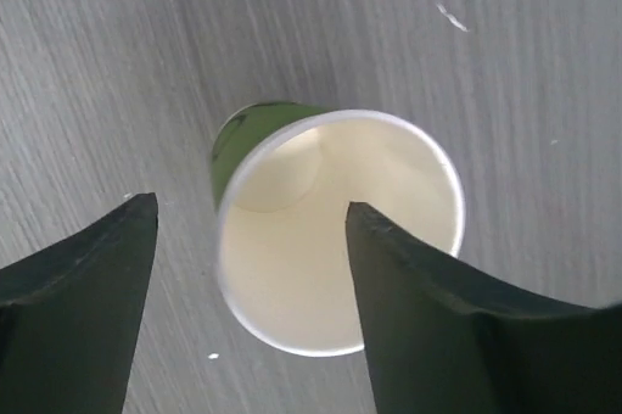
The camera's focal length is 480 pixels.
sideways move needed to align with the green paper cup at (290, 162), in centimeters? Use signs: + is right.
+2.0
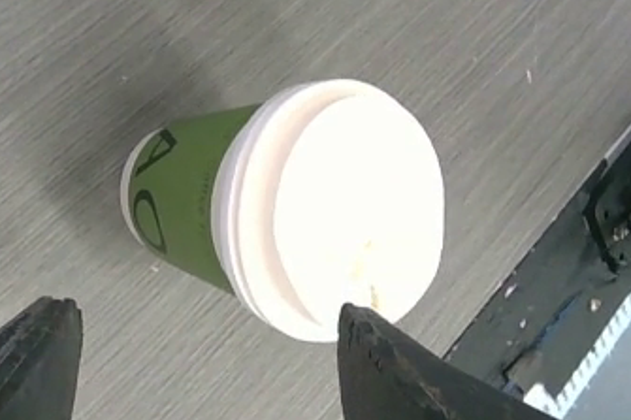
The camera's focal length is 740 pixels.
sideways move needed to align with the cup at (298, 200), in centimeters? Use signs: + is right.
+2.7
